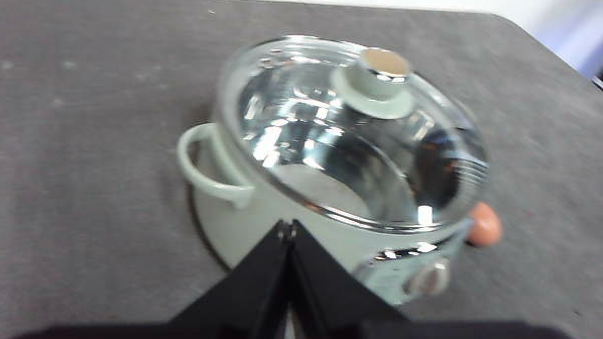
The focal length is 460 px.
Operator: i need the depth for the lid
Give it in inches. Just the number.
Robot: 19
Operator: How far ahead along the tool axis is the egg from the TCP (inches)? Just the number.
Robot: 12
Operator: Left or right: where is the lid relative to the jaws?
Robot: right
